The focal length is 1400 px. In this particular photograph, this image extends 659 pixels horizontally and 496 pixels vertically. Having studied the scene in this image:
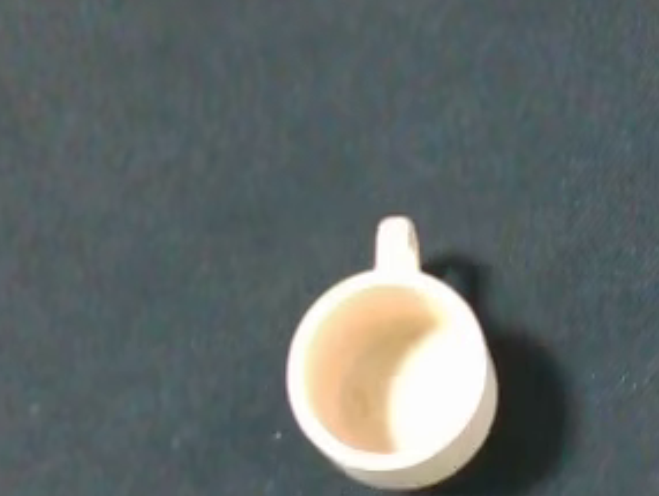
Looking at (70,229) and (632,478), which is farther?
(70,229)

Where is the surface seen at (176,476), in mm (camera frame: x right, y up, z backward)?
(-45, -68, -417)

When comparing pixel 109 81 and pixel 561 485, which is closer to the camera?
pixel 561 485

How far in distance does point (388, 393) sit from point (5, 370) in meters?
0.120

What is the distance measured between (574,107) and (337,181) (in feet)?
0.253

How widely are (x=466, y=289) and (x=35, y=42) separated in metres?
0.169

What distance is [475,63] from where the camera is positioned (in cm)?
44.4

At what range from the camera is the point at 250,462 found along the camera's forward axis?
0.414 m

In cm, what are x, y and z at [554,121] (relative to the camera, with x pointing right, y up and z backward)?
(6.9, 3.9, -43.2)

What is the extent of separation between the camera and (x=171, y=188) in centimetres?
44.9

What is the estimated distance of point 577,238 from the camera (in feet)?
1.370

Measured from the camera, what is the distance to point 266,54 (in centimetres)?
45.9

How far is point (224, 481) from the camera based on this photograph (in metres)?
0.413

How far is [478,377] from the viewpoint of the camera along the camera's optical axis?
37.2 cm

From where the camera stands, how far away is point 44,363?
43.7 cm

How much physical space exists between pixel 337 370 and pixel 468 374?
41 mm

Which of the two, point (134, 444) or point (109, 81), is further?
point (109, 81)

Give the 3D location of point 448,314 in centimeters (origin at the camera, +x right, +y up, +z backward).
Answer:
(3.2, -1.8, -38.1)

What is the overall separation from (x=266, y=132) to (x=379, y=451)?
114 millimetres

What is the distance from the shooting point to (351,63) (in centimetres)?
45.2
